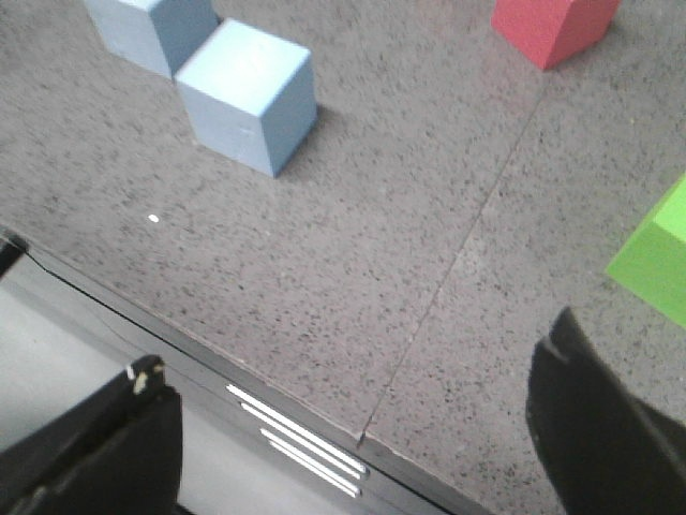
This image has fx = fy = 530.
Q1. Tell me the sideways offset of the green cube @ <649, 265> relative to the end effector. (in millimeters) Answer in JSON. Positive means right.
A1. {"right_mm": 162}

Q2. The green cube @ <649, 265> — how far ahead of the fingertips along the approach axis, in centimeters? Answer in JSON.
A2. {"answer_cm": 16.8}

